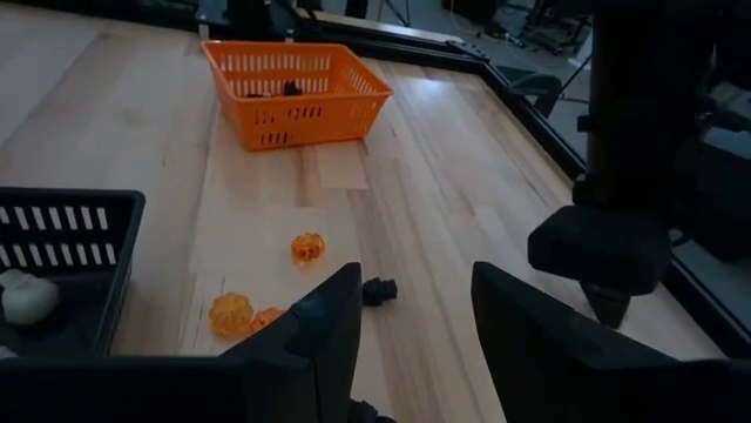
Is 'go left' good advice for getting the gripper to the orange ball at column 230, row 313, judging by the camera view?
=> yes
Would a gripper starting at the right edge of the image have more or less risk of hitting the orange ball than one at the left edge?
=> less
